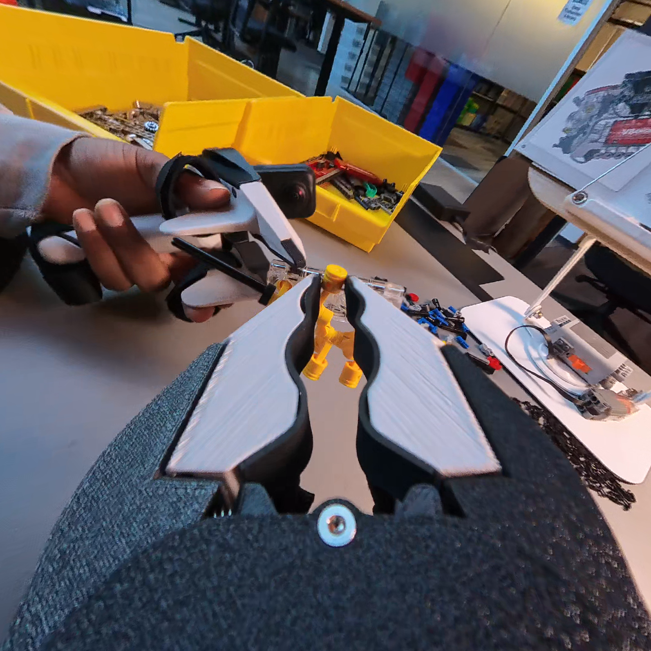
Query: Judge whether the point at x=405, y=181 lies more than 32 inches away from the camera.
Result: No
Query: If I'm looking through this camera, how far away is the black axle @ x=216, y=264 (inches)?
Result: 7.0 inches
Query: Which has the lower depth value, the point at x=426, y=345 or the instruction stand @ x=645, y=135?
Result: The point at x=426, y=345
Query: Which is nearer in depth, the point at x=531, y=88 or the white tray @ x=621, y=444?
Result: The white tray @ x=621, y=444
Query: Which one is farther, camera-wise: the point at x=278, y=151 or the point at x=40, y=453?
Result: The point at x=278, y=151
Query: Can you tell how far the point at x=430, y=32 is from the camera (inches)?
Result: 153.9 inches
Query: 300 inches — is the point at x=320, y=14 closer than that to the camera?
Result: Yes
